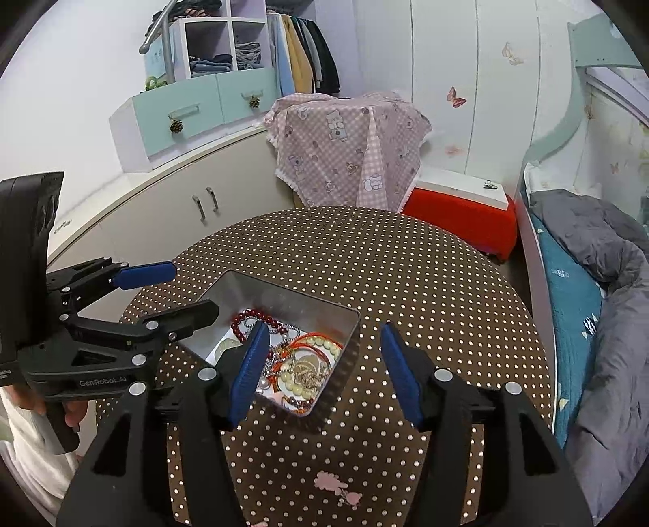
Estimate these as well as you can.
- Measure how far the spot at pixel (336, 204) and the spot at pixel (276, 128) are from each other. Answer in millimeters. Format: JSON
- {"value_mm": 433}
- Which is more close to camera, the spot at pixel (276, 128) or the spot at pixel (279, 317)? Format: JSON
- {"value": "spot at pixel (279, 317)"}
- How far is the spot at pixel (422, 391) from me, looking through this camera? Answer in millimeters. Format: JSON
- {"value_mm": 69}
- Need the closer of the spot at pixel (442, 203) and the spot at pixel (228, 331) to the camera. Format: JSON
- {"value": "spot at pixel (228, 331)"}
